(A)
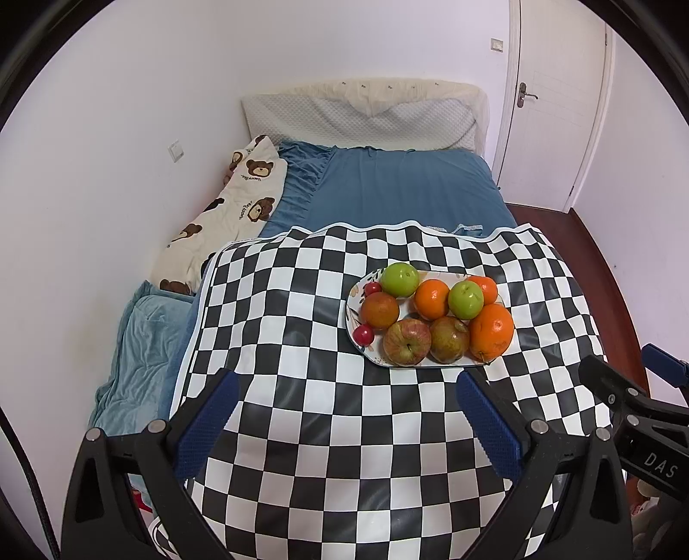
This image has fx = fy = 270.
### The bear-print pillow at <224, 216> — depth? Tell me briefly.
Around 105.9 cm.

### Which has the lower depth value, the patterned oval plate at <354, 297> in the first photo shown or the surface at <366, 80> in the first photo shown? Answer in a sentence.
The nearer one is the patterned oval plate at <354, 297> in the first photo shown.

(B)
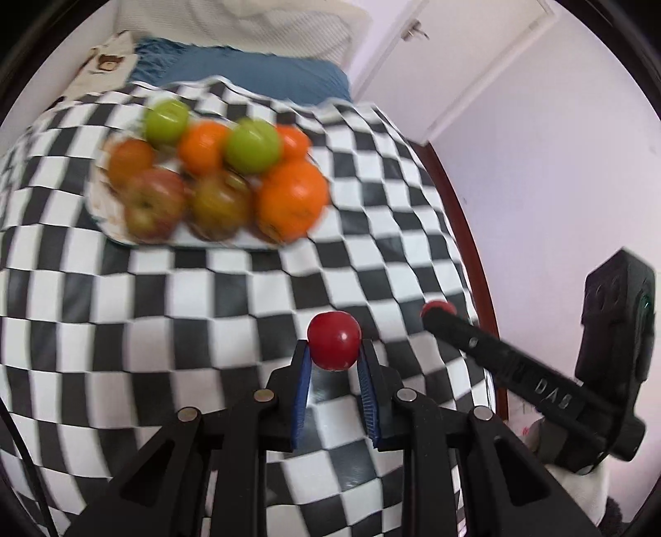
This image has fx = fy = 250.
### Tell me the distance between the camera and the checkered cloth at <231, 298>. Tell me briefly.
Depth: 21.7 cm.

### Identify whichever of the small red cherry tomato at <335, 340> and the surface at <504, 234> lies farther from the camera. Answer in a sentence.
My answer is the surface at <504, 234>.

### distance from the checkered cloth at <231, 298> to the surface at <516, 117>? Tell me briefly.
Looks like 199.6 cm.

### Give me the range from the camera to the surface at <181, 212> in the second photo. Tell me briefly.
17.9 cm from the camera.

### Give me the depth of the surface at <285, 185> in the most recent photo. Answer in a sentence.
Its depth is about 21.7 cm.

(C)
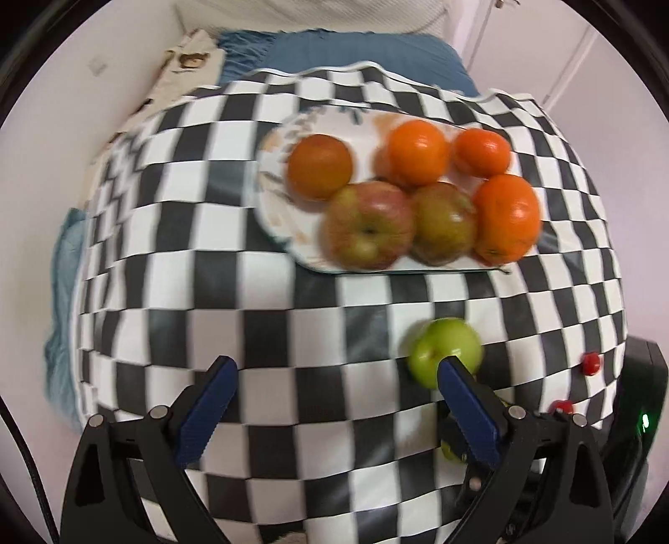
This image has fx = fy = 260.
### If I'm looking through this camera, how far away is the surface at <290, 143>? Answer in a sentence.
Its depth is about 19.7 cm.

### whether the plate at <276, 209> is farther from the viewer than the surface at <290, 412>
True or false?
True.

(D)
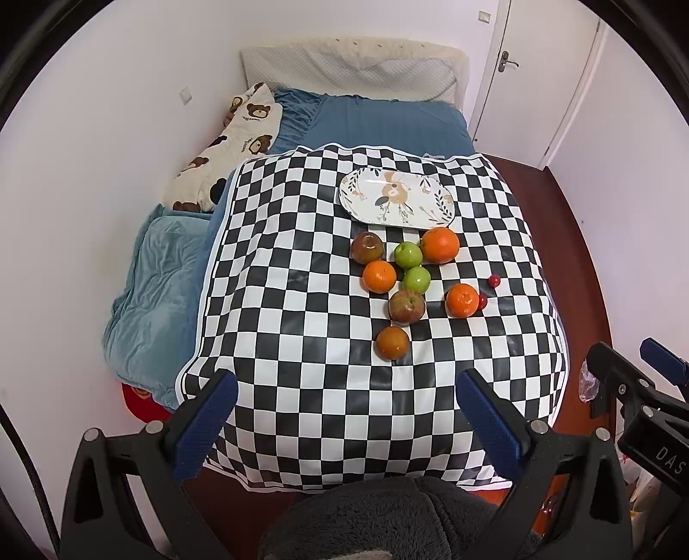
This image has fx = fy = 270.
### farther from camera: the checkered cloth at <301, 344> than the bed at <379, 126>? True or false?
False.

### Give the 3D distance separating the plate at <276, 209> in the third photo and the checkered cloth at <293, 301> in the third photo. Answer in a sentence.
It comes to 7.2 cm.

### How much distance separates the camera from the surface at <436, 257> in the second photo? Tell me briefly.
32.3 cm, roughly.

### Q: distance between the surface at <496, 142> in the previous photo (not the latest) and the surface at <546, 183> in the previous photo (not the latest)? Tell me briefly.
About 11.9 cm.

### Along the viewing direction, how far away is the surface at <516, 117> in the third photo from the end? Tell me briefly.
Close to 112.9 cm.

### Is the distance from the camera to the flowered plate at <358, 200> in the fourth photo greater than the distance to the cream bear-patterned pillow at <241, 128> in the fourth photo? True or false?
False.

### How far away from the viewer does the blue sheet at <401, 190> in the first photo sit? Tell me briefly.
Approximately 113.3 cm.

